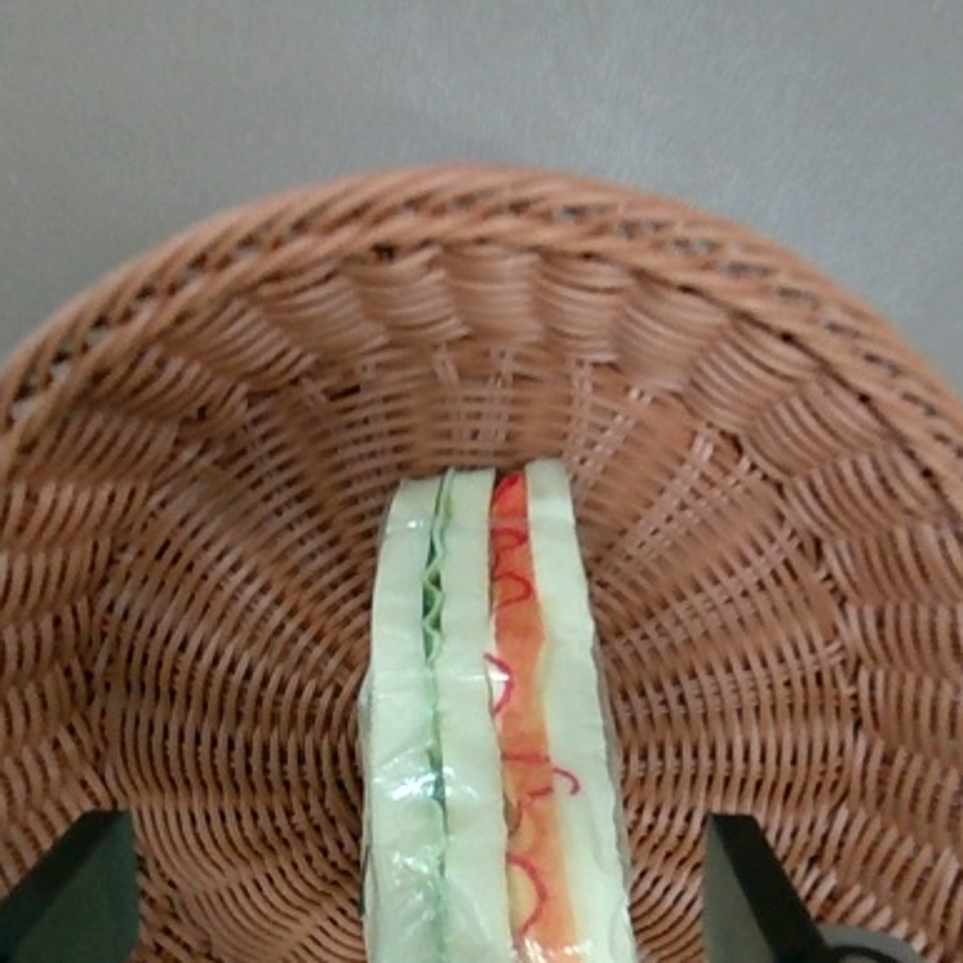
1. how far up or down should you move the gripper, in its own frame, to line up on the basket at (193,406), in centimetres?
The TCP, moving up or down in the tool frame to center on the basket at (193,406), needs to go 6.6 cm up.
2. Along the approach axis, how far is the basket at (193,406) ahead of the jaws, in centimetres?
The remaining forward travel before the fingers are even with the basket at (193,406) is 9.9 cm.
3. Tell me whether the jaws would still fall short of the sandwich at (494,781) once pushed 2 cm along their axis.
Yes
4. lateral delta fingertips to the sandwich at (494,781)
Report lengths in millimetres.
Laterally, the sandwich at (494,781) lies away from the gripper tips by 11 mm right.
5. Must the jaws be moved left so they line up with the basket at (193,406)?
Yes
